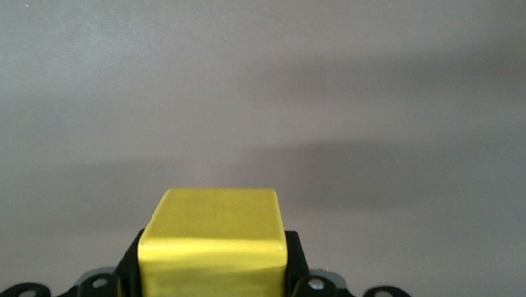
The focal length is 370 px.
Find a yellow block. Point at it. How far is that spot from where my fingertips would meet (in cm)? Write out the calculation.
Where the fingertips would meet: pixel (221, 251), depth ≈ 16.4 cm
Yellow block: pixel (211, 245), depth ≈ 13.1 cm
Ahead = object depth − fingertip depth = 13.1 − 16.4 = -3.3 cm
Right of the fingertips ≈ -0.1 cm
Down from the fingertips ≈ -1.4 cm
Total distance = √(ahead² + right² + down²) = √((-3.3)² + (-0.1)² + (-1.4)²) = 3.6 cm
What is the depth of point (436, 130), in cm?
28.5
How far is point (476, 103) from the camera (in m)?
0.280
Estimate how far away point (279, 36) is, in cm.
27.7
